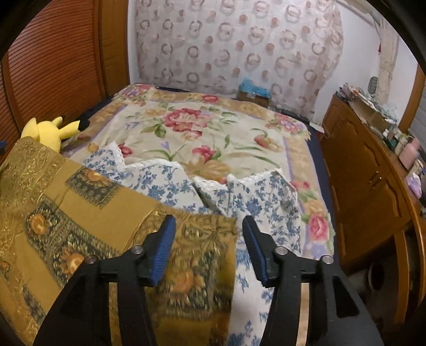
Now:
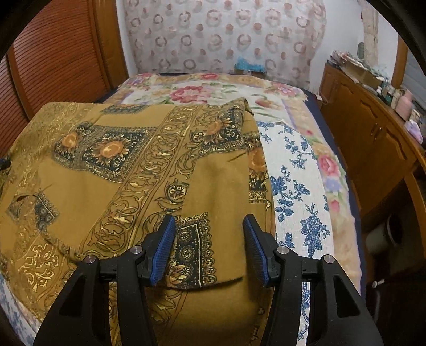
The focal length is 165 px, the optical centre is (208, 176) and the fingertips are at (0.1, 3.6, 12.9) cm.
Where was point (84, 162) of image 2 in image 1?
[56, 276]
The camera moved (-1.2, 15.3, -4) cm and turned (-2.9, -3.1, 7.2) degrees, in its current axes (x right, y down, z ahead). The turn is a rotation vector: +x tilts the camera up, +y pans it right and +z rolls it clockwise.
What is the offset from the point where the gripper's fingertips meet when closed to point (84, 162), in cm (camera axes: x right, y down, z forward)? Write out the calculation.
Match in image 1: (56, 276)
Lens distortion: too large to triangulate
Depth ≈ 16.6 cm
Right of the camera ≈ -15.9 cm
Down from the camera ≈ -1.8 cm
Offset = (right, down, depth) - fingertips = (-15.9, -1.8, 16.6) - (0.1, 3.6, 12.9) = (-16.0, -5.4, 3.7) cm
Between the fingers? no
